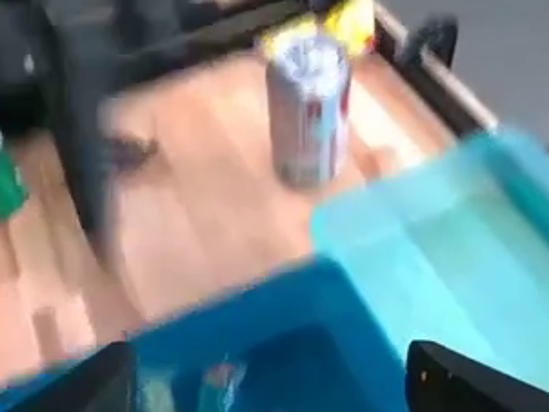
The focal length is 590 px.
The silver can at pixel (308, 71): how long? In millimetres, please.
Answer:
122 mm
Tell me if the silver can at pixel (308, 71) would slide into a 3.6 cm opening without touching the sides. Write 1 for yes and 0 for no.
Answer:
0
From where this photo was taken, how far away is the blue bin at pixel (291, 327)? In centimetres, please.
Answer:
45.0 cm
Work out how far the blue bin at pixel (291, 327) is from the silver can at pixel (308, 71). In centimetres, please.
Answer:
19.0 cm
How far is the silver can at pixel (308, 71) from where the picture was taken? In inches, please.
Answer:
17.0 in
